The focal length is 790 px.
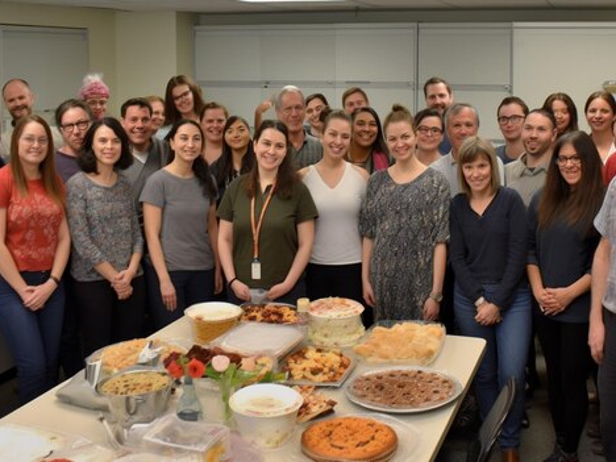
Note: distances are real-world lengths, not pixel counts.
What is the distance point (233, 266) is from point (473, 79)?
14.5 ft

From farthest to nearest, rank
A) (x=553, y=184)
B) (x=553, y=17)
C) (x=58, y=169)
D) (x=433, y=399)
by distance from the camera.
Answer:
(x=553, y=17) > (x=58, y=169) > (x=553, y=184) > (x=433, y=399)

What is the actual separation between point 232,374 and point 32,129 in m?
1.75

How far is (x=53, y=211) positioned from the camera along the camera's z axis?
3557 millimetres

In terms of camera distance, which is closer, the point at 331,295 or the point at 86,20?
the point at 331,295

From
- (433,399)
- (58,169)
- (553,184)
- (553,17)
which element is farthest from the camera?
(553,17)

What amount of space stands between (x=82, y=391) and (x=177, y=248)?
1.39 m

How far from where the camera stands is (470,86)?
24.2 feet

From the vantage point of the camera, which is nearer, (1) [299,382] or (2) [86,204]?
(1) [299,382]

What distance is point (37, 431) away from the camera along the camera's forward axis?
220 centimetres

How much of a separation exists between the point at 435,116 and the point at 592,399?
175 centimetres

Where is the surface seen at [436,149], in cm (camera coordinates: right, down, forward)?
(69, -44, 419)

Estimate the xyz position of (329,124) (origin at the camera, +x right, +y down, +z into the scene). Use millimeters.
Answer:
(104, -507, 3743)

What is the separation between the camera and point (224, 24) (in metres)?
8.54

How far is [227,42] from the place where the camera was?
8.23 meters

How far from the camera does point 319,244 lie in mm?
3802

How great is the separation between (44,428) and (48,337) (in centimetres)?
142

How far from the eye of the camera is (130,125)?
418cm

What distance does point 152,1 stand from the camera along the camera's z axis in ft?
22.5

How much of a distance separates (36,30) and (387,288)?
513 cm

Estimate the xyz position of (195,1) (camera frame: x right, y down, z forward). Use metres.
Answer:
(-0.98, -2.00, 6.87)

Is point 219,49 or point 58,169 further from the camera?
point 219,49

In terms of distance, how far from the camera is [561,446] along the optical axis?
3.50m
